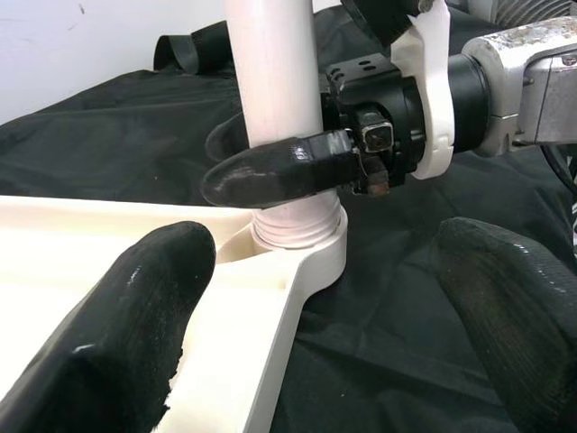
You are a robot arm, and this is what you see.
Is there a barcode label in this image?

No.

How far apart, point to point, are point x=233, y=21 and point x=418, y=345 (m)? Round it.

The distance is about 0.17 metres.

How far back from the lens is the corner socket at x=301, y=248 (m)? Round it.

It's about 0.19 metres away.

